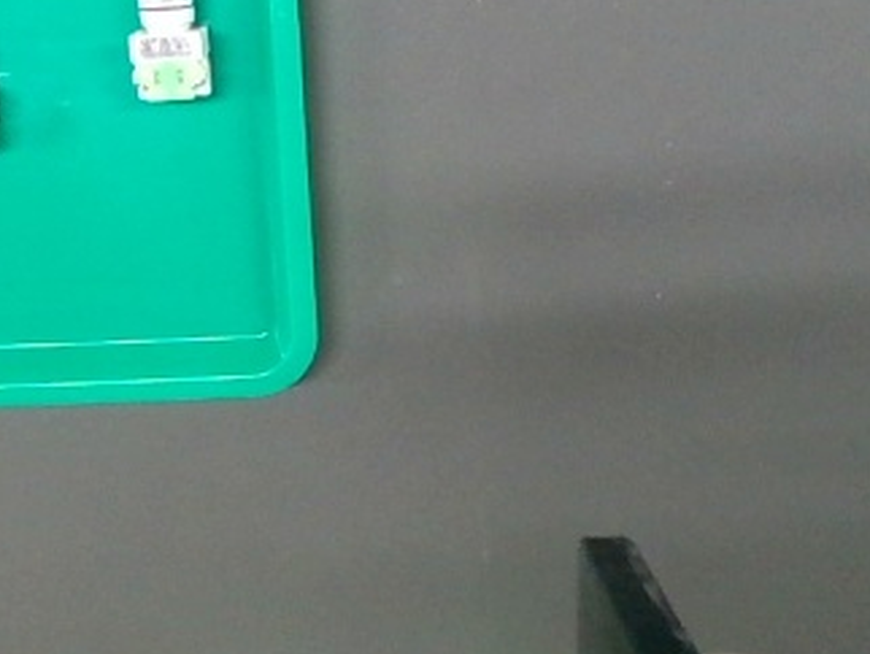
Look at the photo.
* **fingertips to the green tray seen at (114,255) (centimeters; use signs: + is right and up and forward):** (-11.9, 0.2, 42.5)
